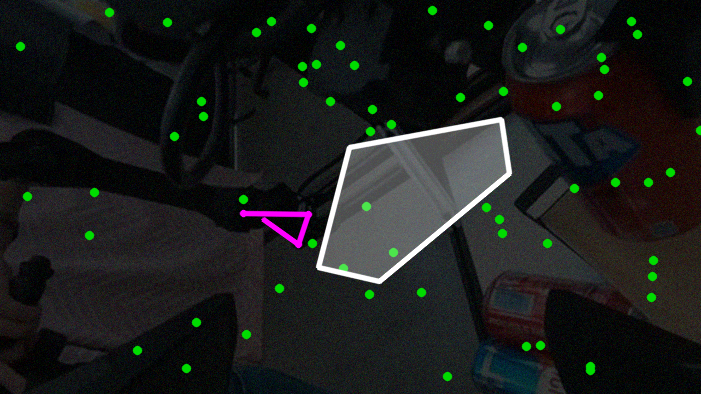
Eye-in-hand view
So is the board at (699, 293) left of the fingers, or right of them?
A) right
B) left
A)
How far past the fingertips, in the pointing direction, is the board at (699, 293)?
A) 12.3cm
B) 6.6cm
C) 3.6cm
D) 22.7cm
A)
